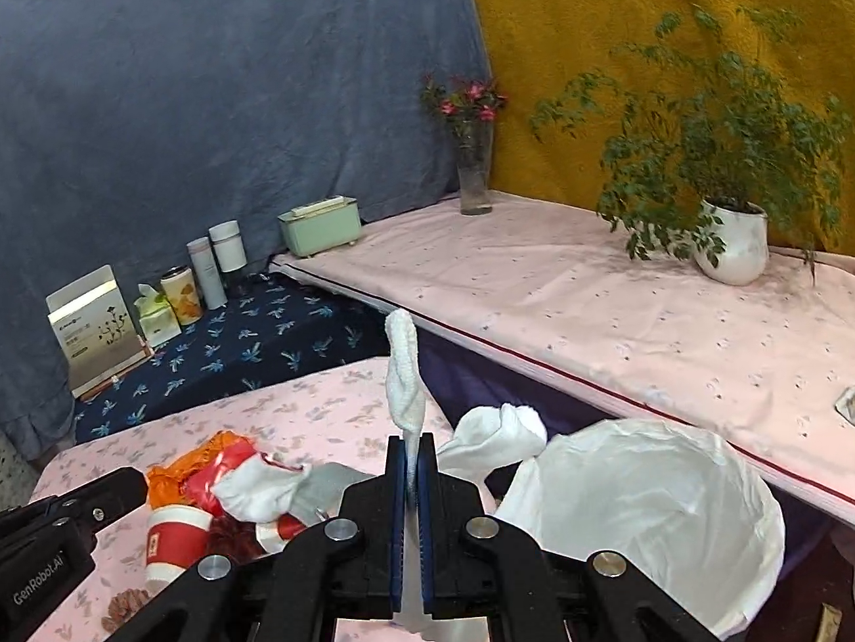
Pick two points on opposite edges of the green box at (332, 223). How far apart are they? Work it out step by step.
Actual size: about 19.9 cm
Edge pixels: (283, 236), (359, 217)
Apparent size = sqrt((359 - 283)^2 + (236 - 217)^2) = 78 px
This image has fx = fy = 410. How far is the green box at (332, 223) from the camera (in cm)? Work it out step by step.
Distance from the camera = focal length * actual size / apparent size = 410 * 19.9 / 78 = 104.6 cm
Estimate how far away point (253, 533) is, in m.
0.331
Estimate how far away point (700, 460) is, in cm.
33.7
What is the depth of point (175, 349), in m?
0.825
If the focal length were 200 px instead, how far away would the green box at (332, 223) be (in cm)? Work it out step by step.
Distance from the camera = focal length * actual size / apparent size = 200 * 19.9 / 78 = 51.0 cm
